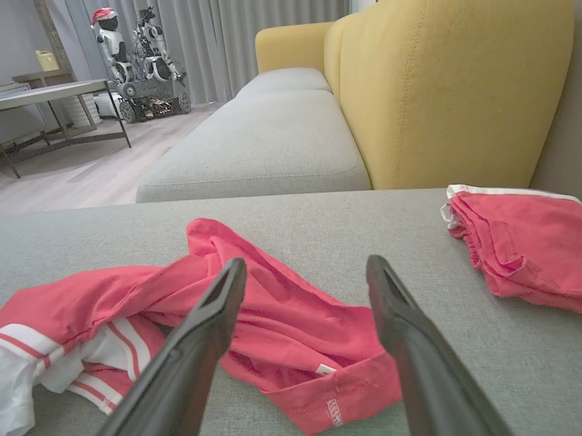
How far does the camera sit from the spot at pixel (151,57)?
Answer:
10.5 feet
Give me the depth of the spot at pixel (261,91).
Answer:
5.6 feet
Depth reading at the spot at pixel (237,177)?
Answer:
2.3 feet
The spot at pixel (360,114) closer than 2 feet to the lens? Write 1 for yes and 0 for no.
Answer:
0
Depth order question: does the spot at pixel (37,370) come after the spot at pixel (19,88) going away from the camera? Write 1 for yes and 0 for no.
Answer:
0
What's the camera depth reading for the spot at pixel (49,164)?
Answer:
7.1 feet
